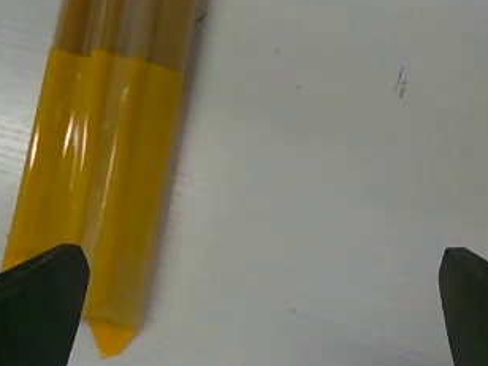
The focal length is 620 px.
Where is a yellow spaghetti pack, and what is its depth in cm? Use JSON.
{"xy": [106, 116], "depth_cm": 30.3}
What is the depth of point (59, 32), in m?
0.32
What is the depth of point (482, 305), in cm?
11.6
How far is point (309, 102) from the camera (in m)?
0.34
